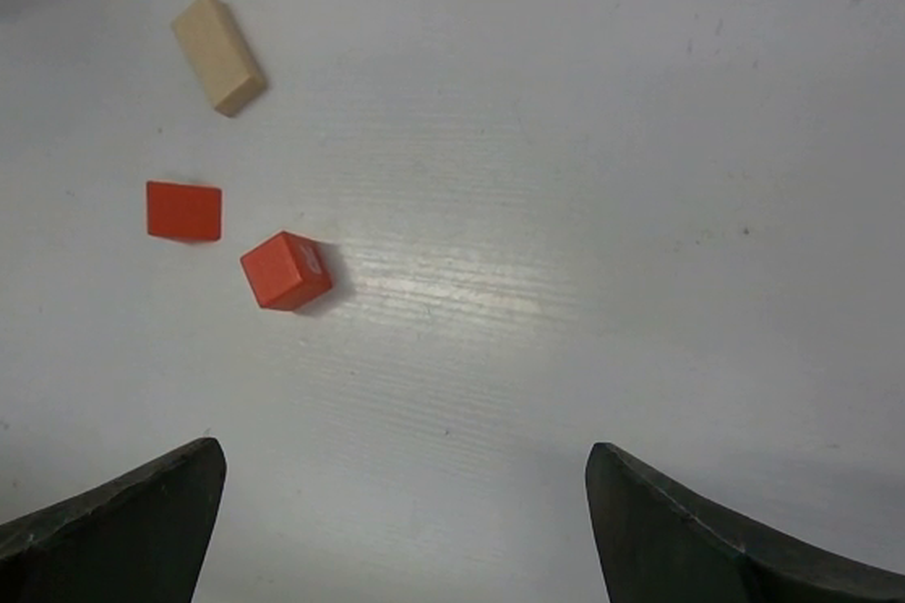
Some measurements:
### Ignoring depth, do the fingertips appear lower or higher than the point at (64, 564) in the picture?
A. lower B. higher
B

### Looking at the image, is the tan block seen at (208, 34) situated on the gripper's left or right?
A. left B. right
A

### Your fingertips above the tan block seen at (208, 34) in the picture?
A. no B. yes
A

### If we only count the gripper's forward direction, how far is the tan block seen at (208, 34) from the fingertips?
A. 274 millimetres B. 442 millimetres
A

